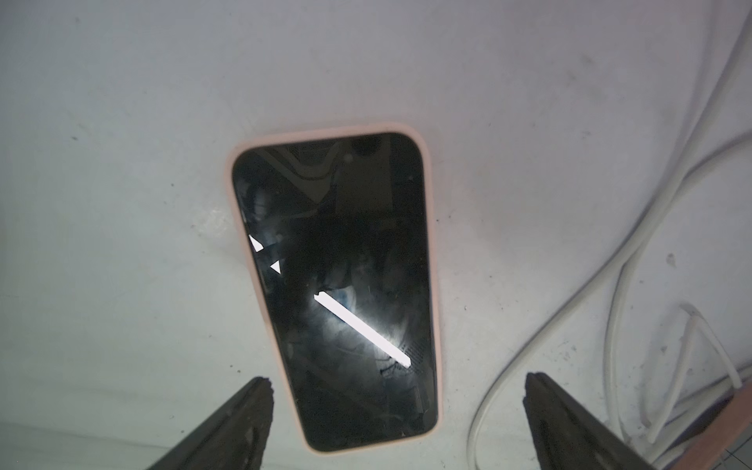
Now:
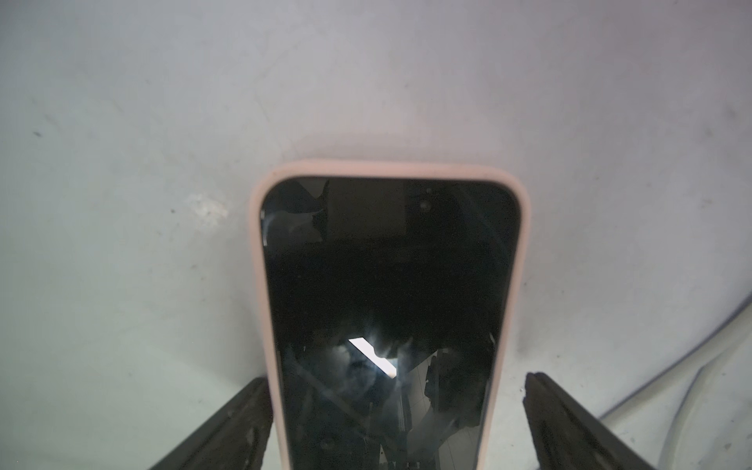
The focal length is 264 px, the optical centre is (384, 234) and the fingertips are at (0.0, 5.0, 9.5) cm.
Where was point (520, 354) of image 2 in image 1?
[457, 277]
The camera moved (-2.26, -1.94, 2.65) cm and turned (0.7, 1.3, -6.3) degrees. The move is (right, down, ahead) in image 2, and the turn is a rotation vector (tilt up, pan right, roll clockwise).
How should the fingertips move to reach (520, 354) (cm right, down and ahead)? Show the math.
Same point in image 1: (457, 277)
Lens distortion: small
With the camera's turn undone = (457, 277) rotated by (-0.7, -1.3, 6.3) degrees = (445, 287)
Disparity in x = 445 - 520 = -75 px
Pixels from centre = 445 - 384 = 61 px
Depth = (focal length * move right - pixels from centre * move ahead) / disparity = (264 * (-2.26) - 61 * 2.65) / (-75) = (-596.64 - 161.65) / (-75) = -758.29 / (-75) = 10.1 cm
Right of the camera ~ 5.2 cm
Down from the camera ~ 4.3 cm
Offset = (right, down, depth) - fingertips = (5.2, 4.3, 10.1) - (0.0, 5.0, 9.5) = (5.2, -0.7, 0.6) cm
Would the fingertips close on that exact spot? no
